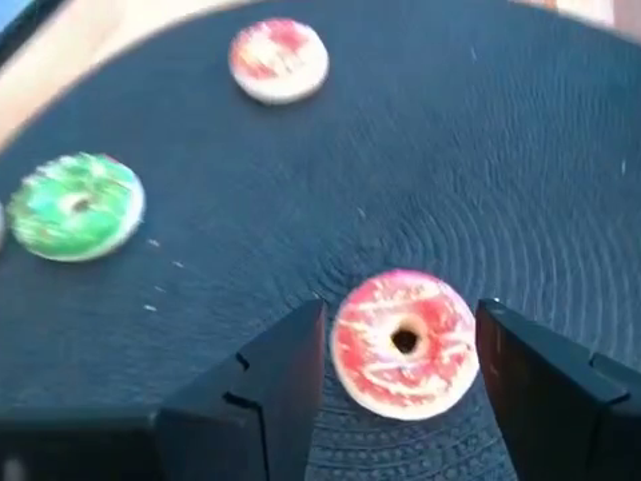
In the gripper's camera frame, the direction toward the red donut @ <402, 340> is down.
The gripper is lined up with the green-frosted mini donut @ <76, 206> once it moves 133 millimeters left and 5 millimeters up.
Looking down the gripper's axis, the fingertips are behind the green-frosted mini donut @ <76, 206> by 80 millimeters.
